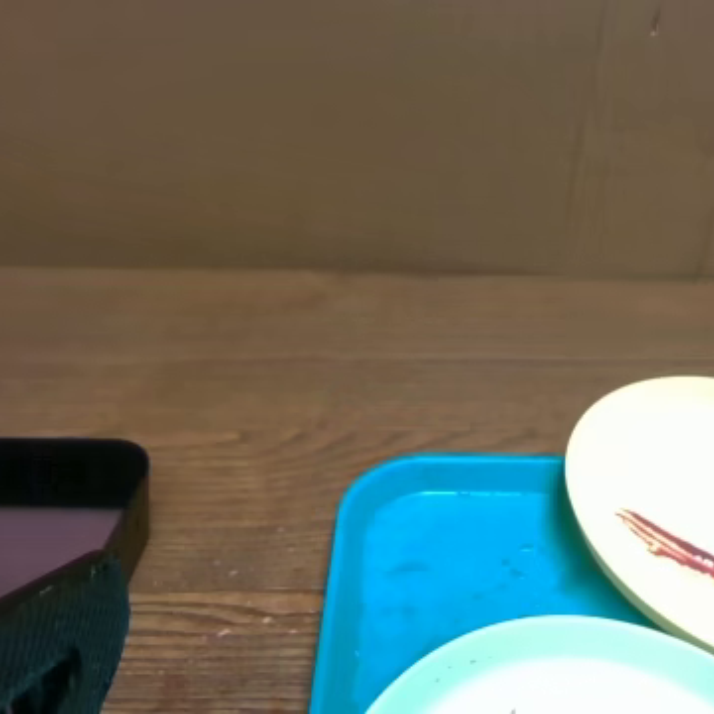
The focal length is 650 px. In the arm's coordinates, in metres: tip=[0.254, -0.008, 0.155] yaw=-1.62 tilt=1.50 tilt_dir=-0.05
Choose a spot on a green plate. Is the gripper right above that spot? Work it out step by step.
Green plate: pixel (578, 671)
Going straight down, the gripper lands: below the image
Gap right in the image ≈ 0.065 m
Gap up in the image ≈ 0.094 m
Image right, in the arm's axes = (cos(yaw), sin(yaw)) = (cos(-1.62), sin(-1.62)) = (-0.049, -0.999)
Image up, in the arm's axes = (-sin(yaw), cos(yaw)) = (0.999, -0.049)
Move = gap right · image right + gap up · image up = 0.065 · (-0.049, -0.999) + 0.094 · (0.999, -0.049) = (0.091, -0.070) m
Target = tip + move = (0.254, -0.008) + (0.091, -0.070) = (0.345, -0.078) m
Length of the move = √(0.091² + (-0.070)²) = 0.115 m
Lined up (within 0.02 m)? 0.115 ≥ 0.02, so no
